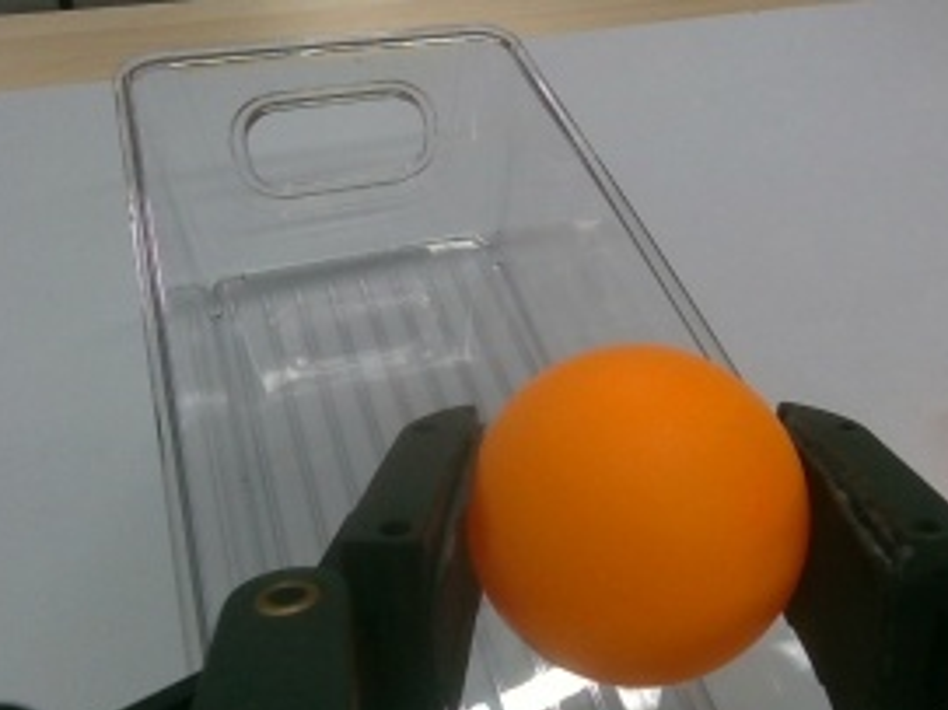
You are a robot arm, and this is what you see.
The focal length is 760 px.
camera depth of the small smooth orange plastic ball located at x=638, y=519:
6.9 cm
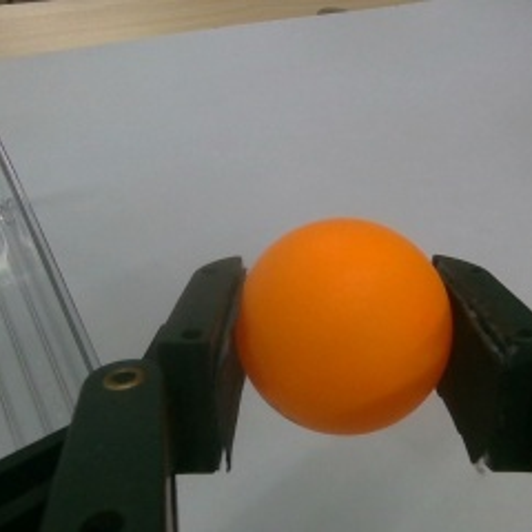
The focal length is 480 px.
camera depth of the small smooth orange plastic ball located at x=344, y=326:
7.0 cm
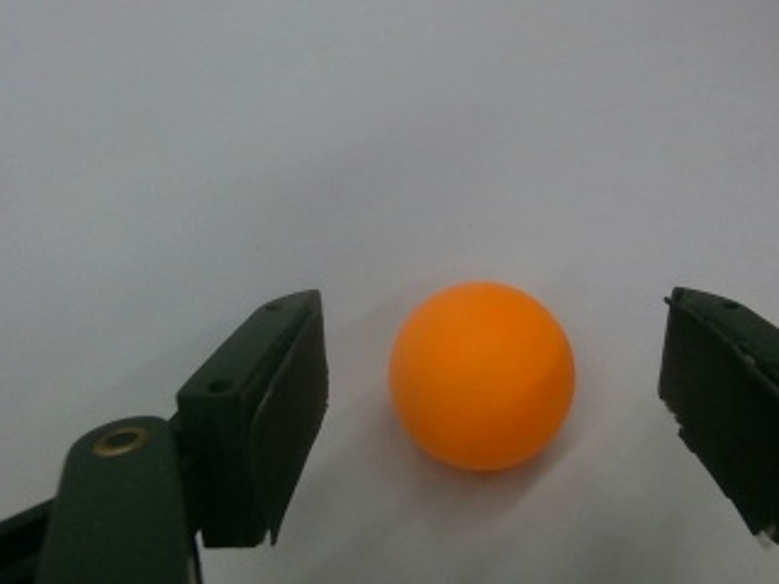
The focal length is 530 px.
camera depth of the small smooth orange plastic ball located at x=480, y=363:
10.1 cm
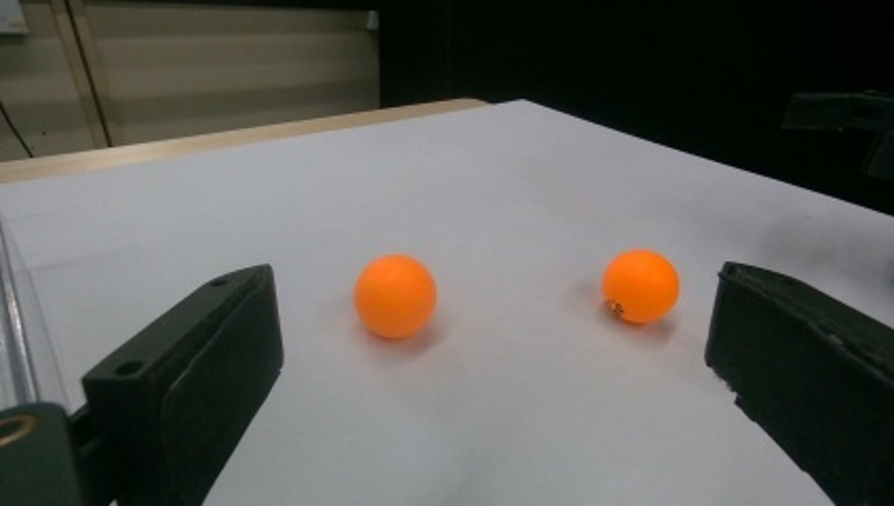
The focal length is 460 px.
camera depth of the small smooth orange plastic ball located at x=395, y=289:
20.7 cm
